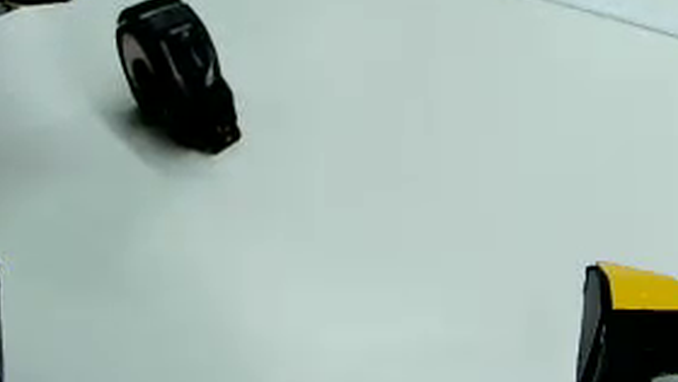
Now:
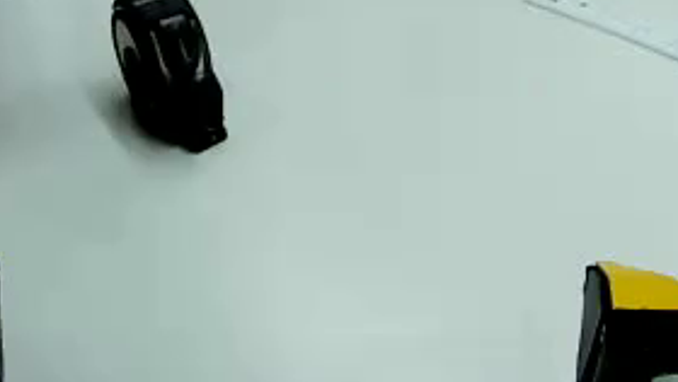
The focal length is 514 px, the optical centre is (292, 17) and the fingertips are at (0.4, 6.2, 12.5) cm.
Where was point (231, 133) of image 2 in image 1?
[244, 133]
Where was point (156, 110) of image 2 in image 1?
[169, 116]
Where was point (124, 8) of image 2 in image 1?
[131, 22]
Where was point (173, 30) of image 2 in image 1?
[183, 38]
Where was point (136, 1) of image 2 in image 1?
[143, 14]
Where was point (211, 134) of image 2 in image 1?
[226, 135]
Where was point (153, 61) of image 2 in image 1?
[166, 70]
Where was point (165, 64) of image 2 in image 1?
[178, 71]
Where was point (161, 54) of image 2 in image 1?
[173, 62]
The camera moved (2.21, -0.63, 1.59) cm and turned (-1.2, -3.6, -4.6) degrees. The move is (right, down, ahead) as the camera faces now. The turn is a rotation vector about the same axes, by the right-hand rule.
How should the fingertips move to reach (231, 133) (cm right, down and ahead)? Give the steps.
In image 1: (244, 133)
Lens distortion: small
Without the rotation = (244, 133) rotated by (1.2, 3.6, 4.6) degrees = (268, 118)
Parallax in x = 268 - 231 = 37 px
Pixels from centre = 268 - 292 = -24 px
Depth = (focal length * move right - pixels from centre * move ahead) / parallax = (514 * 2.21 - (-24) * 1.59) / 37 = (1135.94 - (-38.16)) / 37 = 1174.1 / 37 = 31.7 cm
Right of the camera = (x - centre x) * depth / focal length = (231 - 292) * 31.7 / 514 = -3.8 cm
Down from the camera = (y - centre y) * depth / focal length = (133 - 17) * 31.7 / 514 = 7.2 cm
From the fingertips = (right, down, depth) - fingertips = (-3.8, 7.2, 31.7) - (0.4, 6.2, 12.5) = (-4.2, 1.0, 19.2) cm
If I closed now, would that point be between the fingertips? no
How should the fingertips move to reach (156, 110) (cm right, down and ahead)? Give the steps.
In image 1: (169, 116)
Lens distortion: small
Without the rotation = (169, 116) rotated by (1.2, 3.6, 4.6) degrees = (196, 95)
Parallax in x = 196 - 156 = 40 px
Pixels from centre = 196 - 292 = -96 px
Depth = (focal length * move right - pixels from centre * move ahead) / parallax = (514 * 2.21 - (-96) * 1.59) / 40 = (1135.94 - (-152.64)) / 40 = 1288.58 / 40 = 32.2 cm
Right of the camera ≈ -8.8 cm
Down from the camera ≈ 6.0 cm
From the fingertips = (right, down, depth) - fingertips = (-8.8, 6.0, 32.2) - (0.4, 6.2, 12.5) = (-9.2, -0.2, 19.7) cm
If I closed now, would that point be between the fingertips? no
